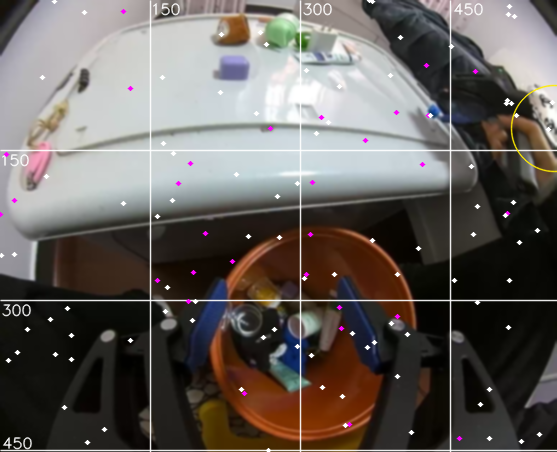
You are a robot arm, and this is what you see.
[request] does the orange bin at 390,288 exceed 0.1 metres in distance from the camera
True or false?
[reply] True
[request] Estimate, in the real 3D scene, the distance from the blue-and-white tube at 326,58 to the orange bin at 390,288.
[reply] 0.338 metres
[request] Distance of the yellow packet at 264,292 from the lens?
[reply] 0.391 metres
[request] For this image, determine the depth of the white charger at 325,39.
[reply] 0.238 metres
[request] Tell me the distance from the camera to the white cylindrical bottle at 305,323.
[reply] 0.348 metres
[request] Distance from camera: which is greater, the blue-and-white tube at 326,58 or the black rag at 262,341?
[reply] The black rag
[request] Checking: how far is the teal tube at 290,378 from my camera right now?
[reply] 0.298 metres
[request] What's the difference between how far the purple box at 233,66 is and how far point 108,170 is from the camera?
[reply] 0.056 metres
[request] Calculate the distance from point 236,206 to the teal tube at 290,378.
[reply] 0.303 metres
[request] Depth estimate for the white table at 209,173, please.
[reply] 0.142 metres
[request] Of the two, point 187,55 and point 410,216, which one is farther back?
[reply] Point 410,216
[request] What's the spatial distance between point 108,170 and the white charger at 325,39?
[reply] 0.327 metres
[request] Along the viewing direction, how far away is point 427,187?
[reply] 0.204 metres
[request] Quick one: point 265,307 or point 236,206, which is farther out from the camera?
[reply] Point 265,307
